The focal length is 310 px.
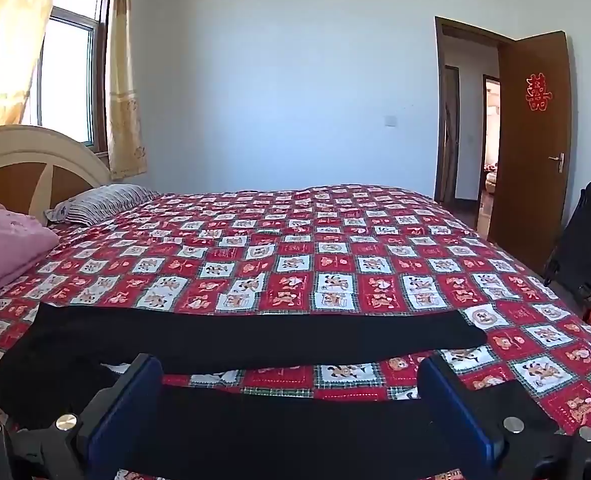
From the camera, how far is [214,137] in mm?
2459

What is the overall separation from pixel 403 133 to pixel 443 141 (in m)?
0.380

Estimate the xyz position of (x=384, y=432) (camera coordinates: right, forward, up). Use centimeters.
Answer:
(10.4, 29.2, -21.7)

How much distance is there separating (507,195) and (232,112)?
2651 millimetres

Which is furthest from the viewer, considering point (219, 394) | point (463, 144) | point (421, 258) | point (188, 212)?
point (463, 144)

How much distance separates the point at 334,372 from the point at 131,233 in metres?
0.932

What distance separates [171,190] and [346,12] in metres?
2.190

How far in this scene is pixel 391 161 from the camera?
97.96 inches

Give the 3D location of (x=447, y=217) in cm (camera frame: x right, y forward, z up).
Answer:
(61.0, 113.9, 10.0)

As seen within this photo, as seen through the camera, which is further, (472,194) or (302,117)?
(472,194)

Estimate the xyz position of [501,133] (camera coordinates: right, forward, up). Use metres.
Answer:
(2.068, 2.471, 1.115)

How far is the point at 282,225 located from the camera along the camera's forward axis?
107.4 cm

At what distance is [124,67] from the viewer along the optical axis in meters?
1.665

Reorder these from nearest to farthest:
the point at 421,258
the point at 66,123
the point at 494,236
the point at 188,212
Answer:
1. the point at 421,258
2. the point at 188,212
3. the point at 66,123
4. the point at 494,236

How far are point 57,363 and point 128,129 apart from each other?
6.318ft

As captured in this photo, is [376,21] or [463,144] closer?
[376,21]

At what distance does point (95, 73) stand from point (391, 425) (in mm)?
2452

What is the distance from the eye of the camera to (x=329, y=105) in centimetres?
235.6

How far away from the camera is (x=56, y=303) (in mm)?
549

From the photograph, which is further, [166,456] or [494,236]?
[494,236]

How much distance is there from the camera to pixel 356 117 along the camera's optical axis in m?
2.382

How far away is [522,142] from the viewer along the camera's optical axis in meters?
2.152

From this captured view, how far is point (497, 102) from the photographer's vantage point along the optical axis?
3672 mm
